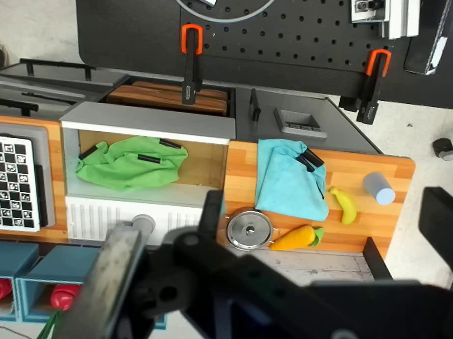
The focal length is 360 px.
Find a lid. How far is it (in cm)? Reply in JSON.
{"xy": [249, 229], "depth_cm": 79.0}
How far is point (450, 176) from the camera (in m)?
1.384
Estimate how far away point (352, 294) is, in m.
0.097
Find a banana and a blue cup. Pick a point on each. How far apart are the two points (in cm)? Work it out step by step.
Banana: at (345, 206), depth ~ 74.9 cm
Blue cup: at (379, 188), depth ~ 69.8 cm
Gap across the image ~ 6.9 cm
Depth gap = 74.9 - 69.8 = 5.1 cm
Distance = sqrt(gap across the image**2 + depth gap**2) = sqrt(6.9**2 + 5.1**2) = 8.6 cm
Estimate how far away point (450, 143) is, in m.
1.296
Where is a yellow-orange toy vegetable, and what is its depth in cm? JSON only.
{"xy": [294, 238], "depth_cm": 80.6}
